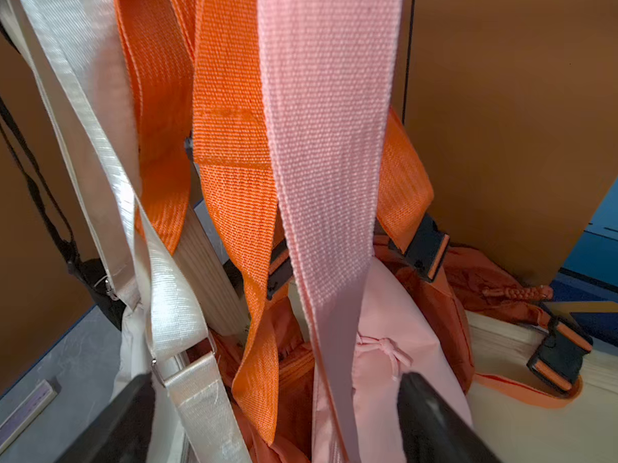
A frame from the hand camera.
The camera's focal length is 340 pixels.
1. What's the distance from my viewpoint to the orange strap at (227, 137)? Reply in plain English.
Around 137 mm.
2. i need the depth for the point at (393, 436)
Reply in plain English.
312 mm.
3. need distance the orange strap at (227, 137) to the point at (527, 60)
Reply in plain English.
Roughly 309 mm in a straight line.
4. Could you figure out which of the point at (547, 449) and the point at (301, 190) is farther away? Reply in plain English.
The point at (547, 449).
5. Give the 3D distance separating the point at (267, 5) and the point at (208, 146). Reply in plain English.
It's about 68 mm.
6. Of the point at (253, 90) and the point at (527, 60), which one is farther from the camera? Reply in plain English.
The point at (527, 60) is further away.
7. What's the z-distance of the point at (267, 5) from the camera? Reply in plain English.
Estimated at 81 mm.
8. How much is the distance from the point at (547, 449) to the point at (253, 90)? Reply in plain English.
Just about 456 mm.
